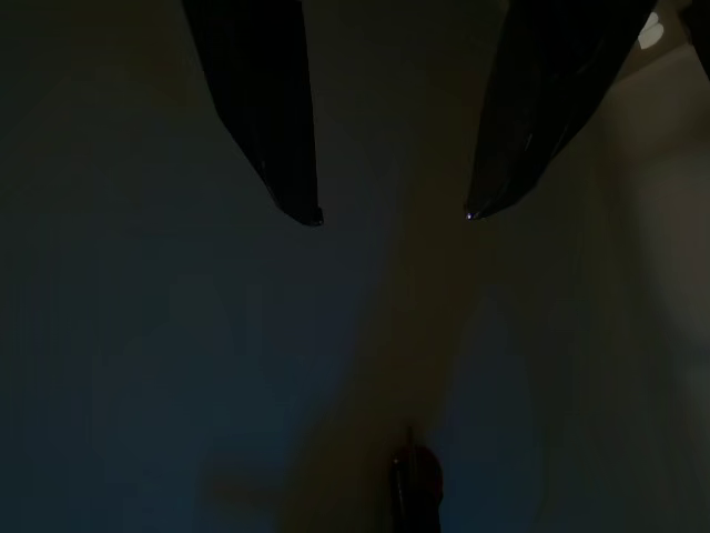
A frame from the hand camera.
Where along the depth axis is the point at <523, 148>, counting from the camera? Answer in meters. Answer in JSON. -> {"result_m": 0.08}
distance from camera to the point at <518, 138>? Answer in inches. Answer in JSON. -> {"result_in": 3}
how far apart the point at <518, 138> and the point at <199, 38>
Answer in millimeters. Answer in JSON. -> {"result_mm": 57}
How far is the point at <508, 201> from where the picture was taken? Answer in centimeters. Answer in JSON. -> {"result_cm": 9}
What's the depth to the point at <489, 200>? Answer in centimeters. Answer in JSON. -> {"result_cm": 10}
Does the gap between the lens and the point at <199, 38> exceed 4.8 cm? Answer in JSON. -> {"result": true}
